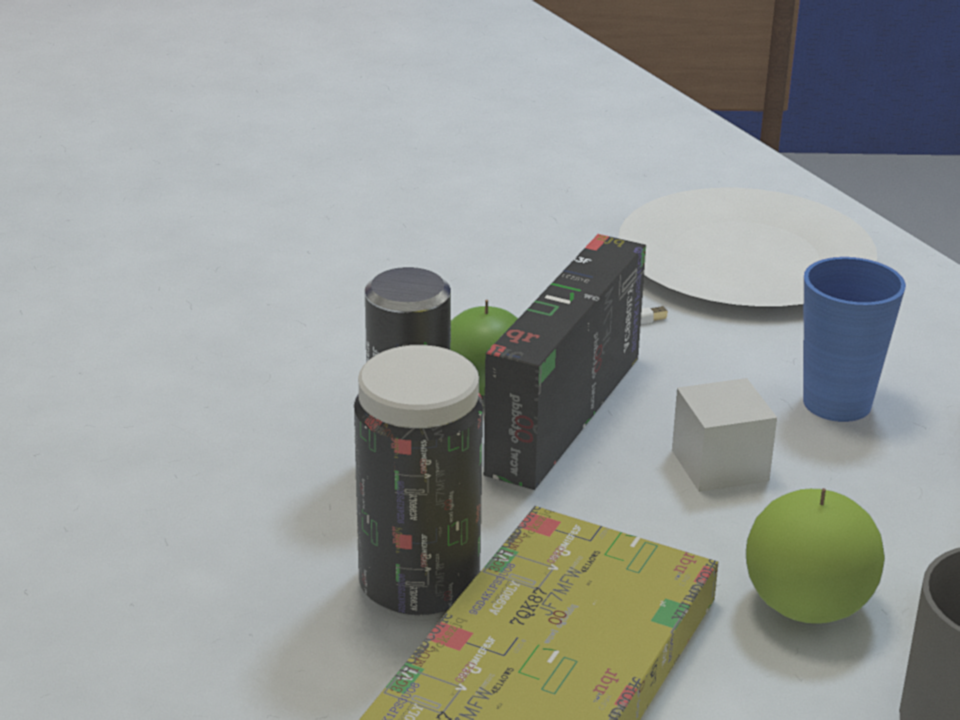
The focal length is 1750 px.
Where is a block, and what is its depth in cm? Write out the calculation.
Pixel: (723, 434)
Endpoints: (717, 382), (731, 486)
Size in pixels = sqrt((731 - 717)^2 + (486 - 382)^2) = 105 px
Physical size ≈ 6.8 cm
Depth = focal length * physical size / size in pixels = 1750 * 6.8 / 105 = 113.3 cm
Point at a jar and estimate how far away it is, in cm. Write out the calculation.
Pixel: (418, 478)
Endpoints: (418, 345), (418, 614)
Size in pixels = 614 - 345 = 269 px
Physical size ≈ 15.5 cm
Depth = focal length * physical size / size in pixels = 1750 * 15.5 / 269 = 100.8 cm
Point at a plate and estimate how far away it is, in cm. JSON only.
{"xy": [741, 243], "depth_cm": 141.0}
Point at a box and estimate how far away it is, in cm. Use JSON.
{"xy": [562, 360], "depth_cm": 110.8}
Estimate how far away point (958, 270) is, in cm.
138.4
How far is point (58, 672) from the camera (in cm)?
96.6
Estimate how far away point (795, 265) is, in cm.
137.9
